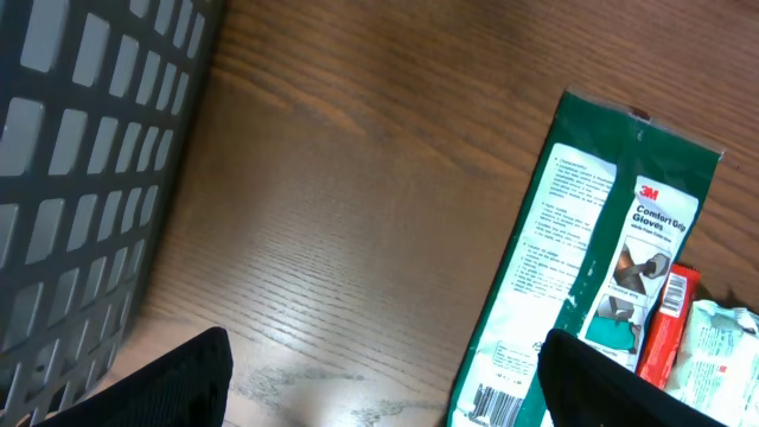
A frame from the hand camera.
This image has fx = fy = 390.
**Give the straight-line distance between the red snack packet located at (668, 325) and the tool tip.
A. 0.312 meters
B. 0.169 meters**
A

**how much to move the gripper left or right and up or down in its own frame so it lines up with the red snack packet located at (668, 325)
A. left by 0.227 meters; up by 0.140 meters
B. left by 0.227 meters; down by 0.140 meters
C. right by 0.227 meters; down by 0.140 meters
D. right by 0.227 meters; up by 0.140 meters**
C

